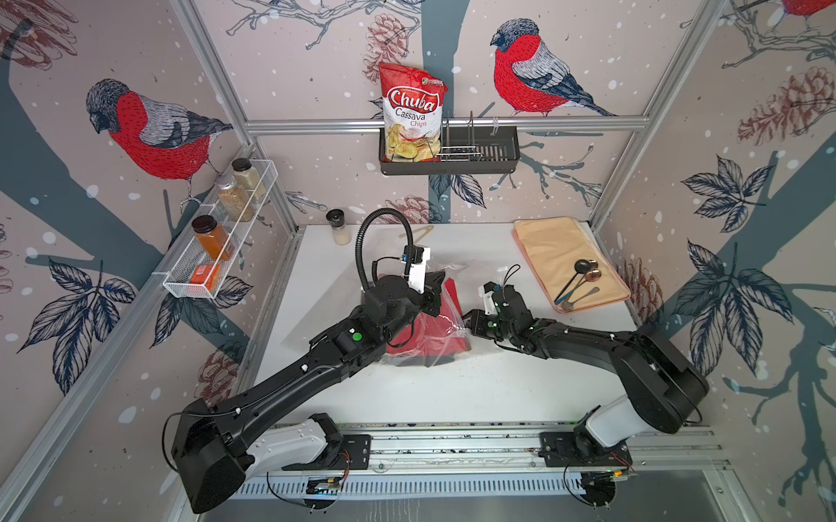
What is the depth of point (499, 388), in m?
0.851
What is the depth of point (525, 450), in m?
0.756
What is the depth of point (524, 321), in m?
0.720
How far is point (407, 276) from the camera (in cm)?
60.0
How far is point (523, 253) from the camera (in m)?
1.137
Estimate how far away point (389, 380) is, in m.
0.866
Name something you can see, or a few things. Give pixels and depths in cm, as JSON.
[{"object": "aluminium base rail", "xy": [463, 460], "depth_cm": 73.5}]
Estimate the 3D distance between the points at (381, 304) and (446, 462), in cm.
48.1
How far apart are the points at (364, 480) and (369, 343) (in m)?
0.409
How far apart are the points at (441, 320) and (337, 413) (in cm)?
37.0
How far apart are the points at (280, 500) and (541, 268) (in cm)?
94.8
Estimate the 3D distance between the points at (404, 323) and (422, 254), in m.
0.134
